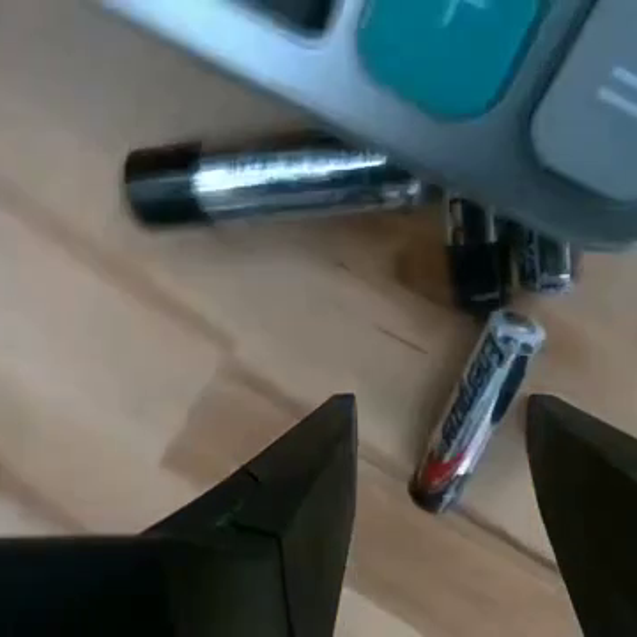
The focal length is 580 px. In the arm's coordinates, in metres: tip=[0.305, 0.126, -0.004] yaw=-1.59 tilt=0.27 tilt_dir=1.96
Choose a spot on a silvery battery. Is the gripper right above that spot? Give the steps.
Silvery battery: pixel (473, 411)
Where the gripper would land: (451, 418)
Error right in the picture ≈ 0.005 m
Error up in the picture ≈ 0.005 m
Picture right, in the arm's axes = (cos(yaw), sin(yaw)) = (cos(-1.59), sin(-1.59)) = (-0.019, -1.000)
Picture up, in the arm's axes = (-sin(yaw), cos(yaw)) = (1.000, -0.019)
Move = error right × picture right + error up × picture up = 0.005 × (-0.019, -1.000) + 0.005 × (1.000, -0.019) = (0.005, -0.005) m
Goal = tip + move = (0.305, 0.126) + (0.005, -0.005) = (0.310, 0.121) m
Length of the move = √(0.005² + (-0.005)²) = 0.007 m
Lined up (within 0.02 m)? 0.007 < 0.02, so yes
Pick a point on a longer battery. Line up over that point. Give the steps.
Longer battery: pixel (269, 183)
Where the gripper would land: (451, 418)
Error right in the picture ≈ -0.028 m
Error up in the picture ≈ 0.044 m
Picture right, in the arm's axes = (cos(yaw), sin(yaw)) = (cos(-1.59), sin(-1.59)) = (-0.019, -1.000)
Picture up, in the arm's axes = (-sin(yaw), cos(yaw)) = (1.000, -0.019)
Move = error right × picture right + error up × picture up = -0.028 × (-0.019, -1.000) + 0.044 × (1.000, -0.019) = (0.045, 0.027) m
Goal = tip + move = (0.305, 0.126) + (0.045, 0.027) = (0.350, 0.153) m
Length of the move = √(0.045² + 0.027²) = 0.052 m
Lined up to begin with (within 0.02 m)? 0.052 ≥ 0.02, so no
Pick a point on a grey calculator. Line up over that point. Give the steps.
Grey calculator: pixel (529, 107)
Where the gripper would land: (451, 418)
Error right in the picture ≈ 0.010 m
Error up in the picture ≈ 0.058 m
Picture right, in the arm's axes = (cos(yaw), sin(yaw)) = (cos(-1.59), sin(-1.59)) = (-0.019, -1.000)
Picture up, in the arm's axes = (-sin(yaw), cos(yaw)) = (1.000, -0.019)
Move = error right × picture right + error up × picture up = 0.010 × (-0.019, -1.000) + 0.058 × (1.000, -0.019) = (0.058, -0.011) m
Goal = tip + move = (0.305, 0.126) + (0.058, -0.011) = (0.363, 0.115) m
Length of the move = √(0.058² + (-0.011)²) = 0.059 m
Lined up to begin with (within 0.02 m)? 0.059 ≥ 0.02, so no
